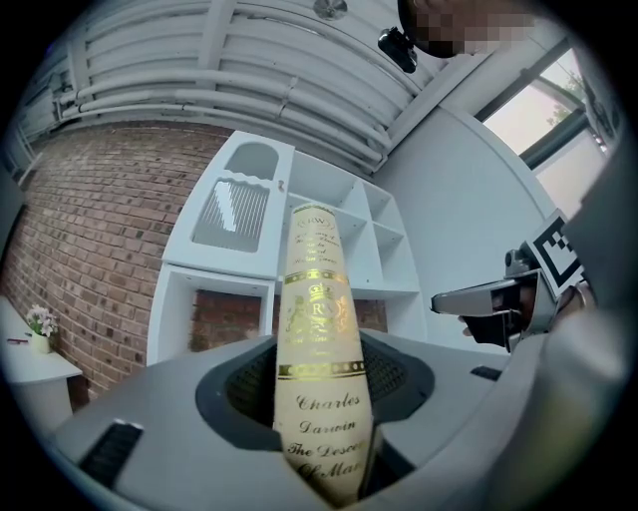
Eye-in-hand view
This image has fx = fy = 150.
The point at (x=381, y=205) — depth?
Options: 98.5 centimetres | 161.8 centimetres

98.5 centimetres

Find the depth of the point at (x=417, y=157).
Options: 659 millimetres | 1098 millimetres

1098 millimetres

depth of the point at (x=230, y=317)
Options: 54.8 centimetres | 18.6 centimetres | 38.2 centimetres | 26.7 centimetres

54.8 centimetres

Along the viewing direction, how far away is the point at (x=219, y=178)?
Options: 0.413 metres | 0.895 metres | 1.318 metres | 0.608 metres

0.413 metres

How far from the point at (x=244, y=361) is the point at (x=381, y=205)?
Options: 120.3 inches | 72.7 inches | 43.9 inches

43.9 inches

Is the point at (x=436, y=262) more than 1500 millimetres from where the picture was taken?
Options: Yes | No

No

